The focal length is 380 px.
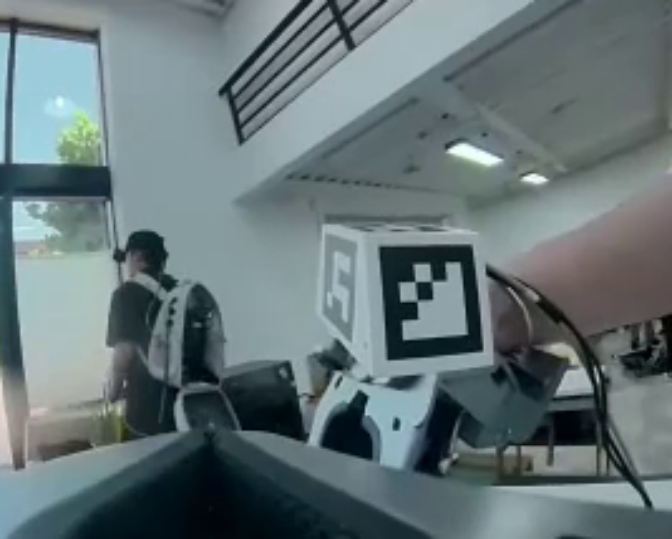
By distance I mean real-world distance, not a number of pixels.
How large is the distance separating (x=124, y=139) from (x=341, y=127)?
2073mm

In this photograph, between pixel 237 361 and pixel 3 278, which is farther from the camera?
pixel 237 361

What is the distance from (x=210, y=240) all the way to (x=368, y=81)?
6.866ft

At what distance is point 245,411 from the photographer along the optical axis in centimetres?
248.1

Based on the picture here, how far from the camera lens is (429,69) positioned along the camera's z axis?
252.1cm

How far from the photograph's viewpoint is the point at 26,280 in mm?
2440

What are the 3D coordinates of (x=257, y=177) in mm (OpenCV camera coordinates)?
(-756, -931, 3726)

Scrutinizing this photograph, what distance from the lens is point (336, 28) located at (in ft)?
10.20

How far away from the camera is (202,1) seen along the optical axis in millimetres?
3887

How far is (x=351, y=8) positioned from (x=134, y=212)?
265.6 cm

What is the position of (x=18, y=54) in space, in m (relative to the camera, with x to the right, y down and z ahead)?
(-3.090, -2.277, 2.635)

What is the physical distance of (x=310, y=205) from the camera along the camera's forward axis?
482.1 centimetres

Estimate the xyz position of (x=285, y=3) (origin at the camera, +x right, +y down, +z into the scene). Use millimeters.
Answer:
(-366, -2762, 3483)

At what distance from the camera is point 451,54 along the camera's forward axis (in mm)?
2402

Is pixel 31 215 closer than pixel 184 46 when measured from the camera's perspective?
Yes

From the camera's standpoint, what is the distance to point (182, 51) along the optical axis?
3881 mm

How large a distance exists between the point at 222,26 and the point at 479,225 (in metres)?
5.73

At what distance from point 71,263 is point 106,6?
303.2 cm

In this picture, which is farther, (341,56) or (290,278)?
(290,278)

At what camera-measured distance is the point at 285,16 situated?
3.40 metres

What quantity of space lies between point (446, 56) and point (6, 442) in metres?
4.30
